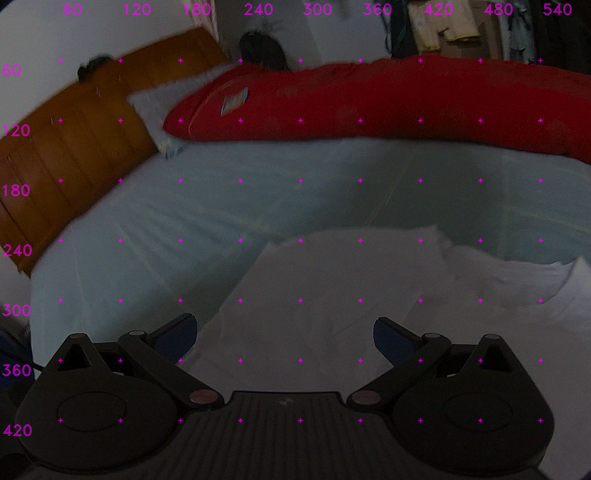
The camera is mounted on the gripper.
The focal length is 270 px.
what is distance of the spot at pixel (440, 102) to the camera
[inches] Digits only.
14.3
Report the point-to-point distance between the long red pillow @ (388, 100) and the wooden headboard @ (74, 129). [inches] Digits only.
46.3
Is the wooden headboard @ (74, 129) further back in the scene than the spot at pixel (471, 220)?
yep
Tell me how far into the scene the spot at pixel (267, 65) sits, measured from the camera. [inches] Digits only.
56.3
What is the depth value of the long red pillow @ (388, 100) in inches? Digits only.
16.6
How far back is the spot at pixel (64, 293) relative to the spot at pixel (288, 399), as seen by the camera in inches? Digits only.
17.5
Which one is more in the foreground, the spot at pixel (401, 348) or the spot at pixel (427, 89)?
spot at pixel (401, 348)
